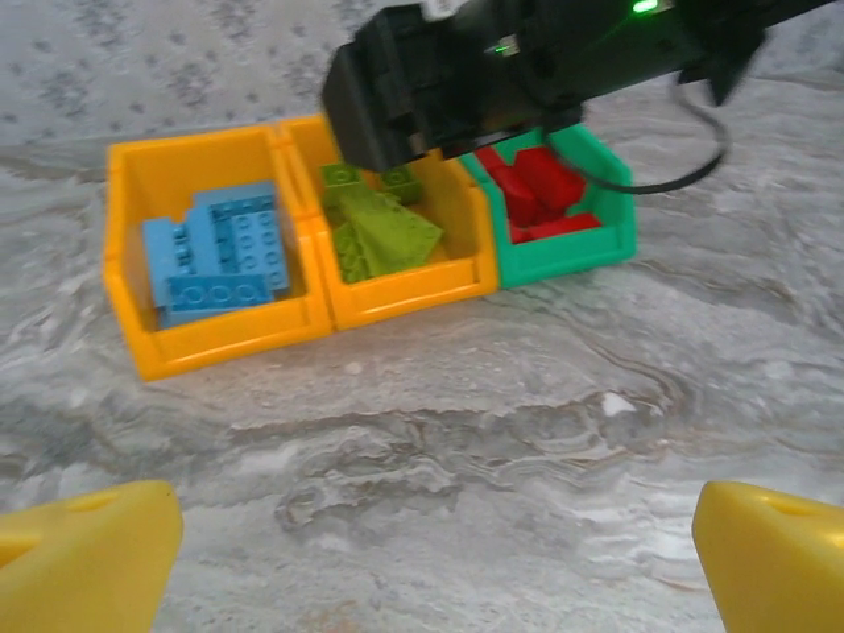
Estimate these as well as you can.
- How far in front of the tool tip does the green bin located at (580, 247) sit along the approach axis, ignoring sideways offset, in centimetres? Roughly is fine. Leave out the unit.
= 31
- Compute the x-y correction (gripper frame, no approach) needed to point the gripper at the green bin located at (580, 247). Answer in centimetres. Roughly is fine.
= right: 11, down: 5
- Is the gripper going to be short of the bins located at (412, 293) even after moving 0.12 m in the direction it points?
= Yes
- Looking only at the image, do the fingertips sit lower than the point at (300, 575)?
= No
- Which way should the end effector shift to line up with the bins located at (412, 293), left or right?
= left
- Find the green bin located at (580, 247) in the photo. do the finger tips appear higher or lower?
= Lower
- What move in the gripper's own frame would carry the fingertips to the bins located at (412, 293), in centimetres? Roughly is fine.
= left: 2, down: 7, forward: 26
